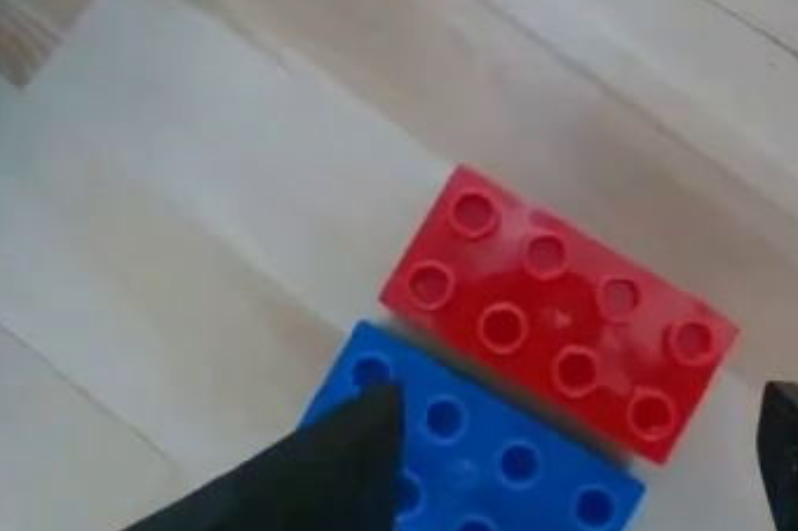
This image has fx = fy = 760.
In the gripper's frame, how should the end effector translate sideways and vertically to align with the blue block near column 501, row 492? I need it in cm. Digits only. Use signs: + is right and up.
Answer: (-1.3, -3.0)
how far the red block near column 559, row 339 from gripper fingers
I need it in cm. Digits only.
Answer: 3.5
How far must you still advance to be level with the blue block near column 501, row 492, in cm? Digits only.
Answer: 2.3
